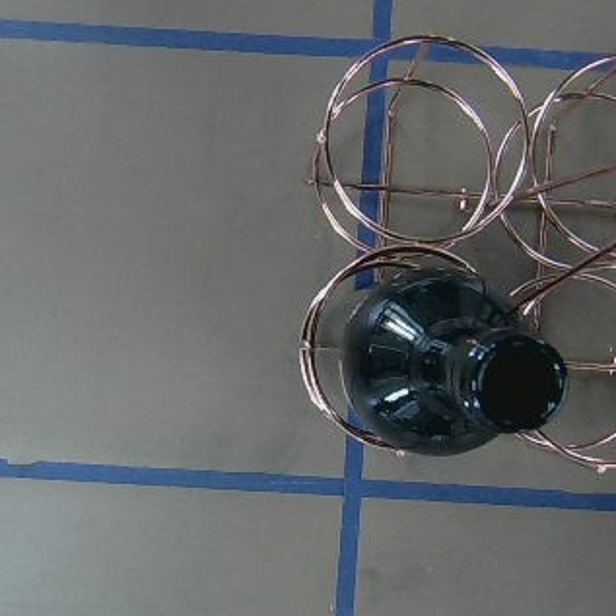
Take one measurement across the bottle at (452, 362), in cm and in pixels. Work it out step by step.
Real size ≈ 6.7 cm
Edge pixels: (381, 437), (507, 305)
Apparent size = √((507 − 381)² + (437 − 305)²) = 182 px
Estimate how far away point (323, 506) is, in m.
0.49
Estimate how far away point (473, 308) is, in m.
0.32
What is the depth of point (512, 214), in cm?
48.7
